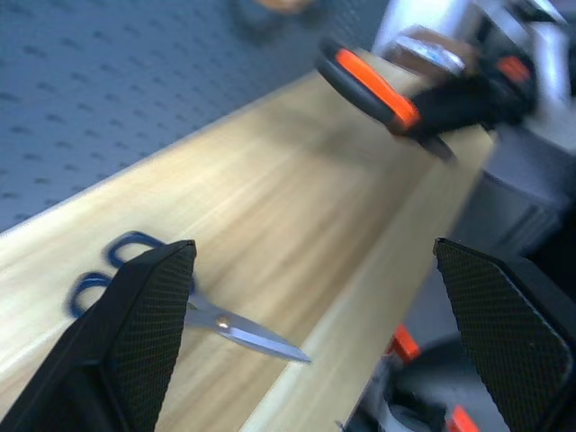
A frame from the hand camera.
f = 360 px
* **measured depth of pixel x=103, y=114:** 30.3 centimeters
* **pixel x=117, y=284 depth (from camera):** 7.3 centimeters
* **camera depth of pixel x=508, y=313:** 7.3 centimeters
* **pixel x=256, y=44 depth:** 42.0 centimeters
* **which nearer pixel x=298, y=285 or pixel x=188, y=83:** pixel x=298, y=285
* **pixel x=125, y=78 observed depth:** 30.0 centimeters
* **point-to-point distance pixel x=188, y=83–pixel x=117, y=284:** 33.7 centimeters
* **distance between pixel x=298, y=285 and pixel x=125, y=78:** 22.9 centimeters
